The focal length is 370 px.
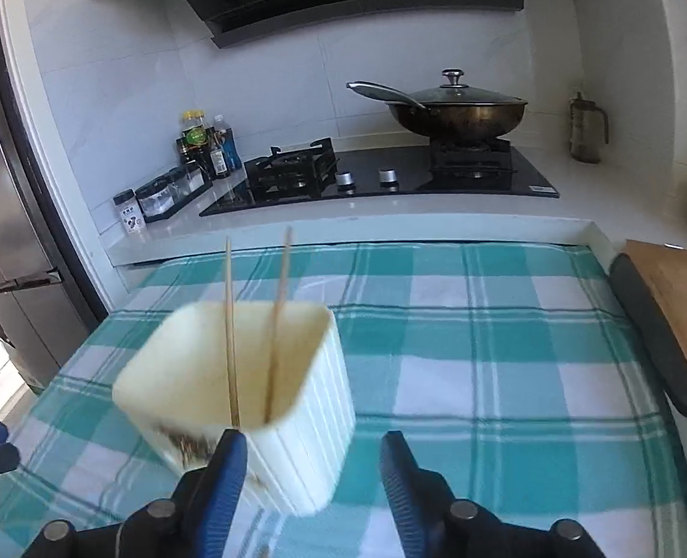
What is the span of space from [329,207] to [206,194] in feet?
1.563

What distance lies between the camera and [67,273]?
0.769m

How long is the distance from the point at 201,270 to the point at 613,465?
701 mm

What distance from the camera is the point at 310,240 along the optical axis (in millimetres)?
658

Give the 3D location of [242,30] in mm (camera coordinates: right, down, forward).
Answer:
(-269, -754, 884)

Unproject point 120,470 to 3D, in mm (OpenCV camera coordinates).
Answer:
(-242, 201, 304)

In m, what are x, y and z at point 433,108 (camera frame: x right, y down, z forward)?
(0.177, -0.336, 0.648)

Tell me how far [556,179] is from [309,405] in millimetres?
745

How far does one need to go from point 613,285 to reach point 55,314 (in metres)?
1.366

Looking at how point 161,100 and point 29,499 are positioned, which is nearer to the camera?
point 29,499

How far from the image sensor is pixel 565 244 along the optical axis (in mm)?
541

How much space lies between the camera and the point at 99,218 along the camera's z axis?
0.759 meters

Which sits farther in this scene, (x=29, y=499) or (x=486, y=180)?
(x=486, y=180)

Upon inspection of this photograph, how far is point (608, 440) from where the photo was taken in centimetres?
25.4

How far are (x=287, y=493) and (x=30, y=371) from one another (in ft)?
6.119

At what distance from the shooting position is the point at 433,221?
0.587 m

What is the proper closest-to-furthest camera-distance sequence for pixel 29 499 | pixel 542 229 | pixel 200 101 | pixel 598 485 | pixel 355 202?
1. pixel 598 485
2. pixel 29 499
3. pixel 542 229
4. pixel 355 202
5. pixel 200 101

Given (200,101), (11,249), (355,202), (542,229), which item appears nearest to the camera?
(542,229)

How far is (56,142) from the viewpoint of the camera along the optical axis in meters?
0.612

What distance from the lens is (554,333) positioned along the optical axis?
0.388 meters

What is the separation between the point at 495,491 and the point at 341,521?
13.0 cm

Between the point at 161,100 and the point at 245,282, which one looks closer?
the point at 245,282

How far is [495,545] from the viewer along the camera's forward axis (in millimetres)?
56
